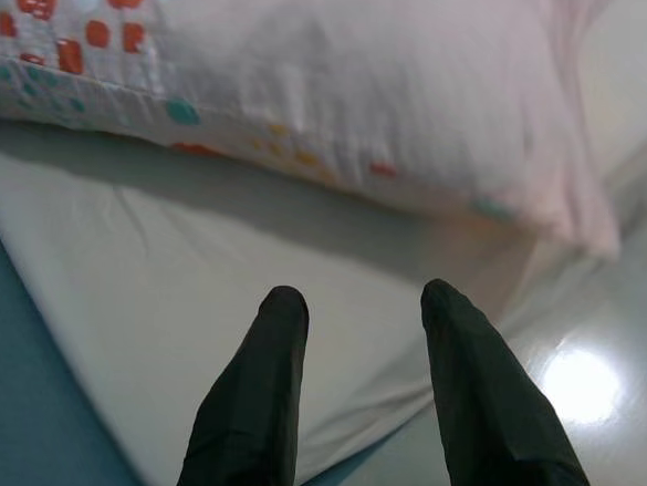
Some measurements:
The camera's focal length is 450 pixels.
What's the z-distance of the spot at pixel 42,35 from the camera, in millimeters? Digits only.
365
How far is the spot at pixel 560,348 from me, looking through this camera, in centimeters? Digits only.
69.9
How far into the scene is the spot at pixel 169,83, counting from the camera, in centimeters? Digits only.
32.5
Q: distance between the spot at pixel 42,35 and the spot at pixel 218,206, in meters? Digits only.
0.191
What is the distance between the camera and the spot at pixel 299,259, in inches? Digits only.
14.7
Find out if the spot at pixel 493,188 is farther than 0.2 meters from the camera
Yes.
